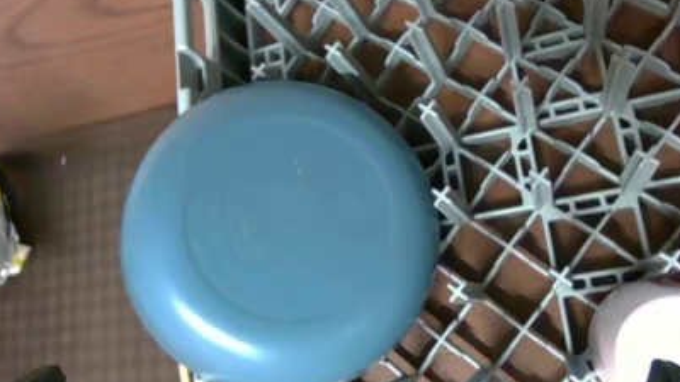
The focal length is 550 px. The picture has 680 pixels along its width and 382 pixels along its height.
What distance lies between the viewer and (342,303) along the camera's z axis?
0.979 feet

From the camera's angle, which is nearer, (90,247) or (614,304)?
(614,304)

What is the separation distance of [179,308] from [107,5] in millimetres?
389

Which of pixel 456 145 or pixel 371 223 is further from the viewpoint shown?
pixel 456 145

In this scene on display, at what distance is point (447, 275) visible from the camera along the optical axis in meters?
0.371

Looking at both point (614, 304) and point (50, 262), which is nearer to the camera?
point (614, 304)

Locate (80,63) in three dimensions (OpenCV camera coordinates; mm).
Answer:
(-256, -126, 559)

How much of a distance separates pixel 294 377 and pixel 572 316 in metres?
0.180

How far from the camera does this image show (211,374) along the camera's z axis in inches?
11.98

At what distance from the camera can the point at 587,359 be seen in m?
0.320

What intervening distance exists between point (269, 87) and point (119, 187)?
0.240 metres

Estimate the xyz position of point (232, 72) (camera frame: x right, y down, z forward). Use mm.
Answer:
(-84, -93, 441)

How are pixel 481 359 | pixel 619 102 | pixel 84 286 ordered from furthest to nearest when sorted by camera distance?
pixel 84 286, pixel 481 359, pixel 619 102

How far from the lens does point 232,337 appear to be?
293 millimetres

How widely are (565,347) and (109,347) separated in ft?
1.207

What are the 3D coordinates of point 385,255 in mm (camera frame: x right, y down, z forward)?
(25, 36, 306)

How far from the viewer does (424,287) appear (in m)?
0.315

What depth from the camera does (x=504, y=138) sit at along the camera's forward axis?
38.1cm

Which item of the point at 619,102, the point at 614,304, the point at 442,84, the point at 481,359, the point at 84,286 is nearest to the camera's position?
the point at 614,304

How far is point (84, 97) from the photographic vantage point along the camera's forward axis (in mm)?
547

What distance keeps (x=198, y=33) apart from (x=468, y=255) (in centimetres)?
25.7

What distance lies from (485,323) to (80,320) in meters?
0.353

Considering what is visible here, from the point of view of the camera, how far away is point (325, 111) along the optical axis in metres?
0.329
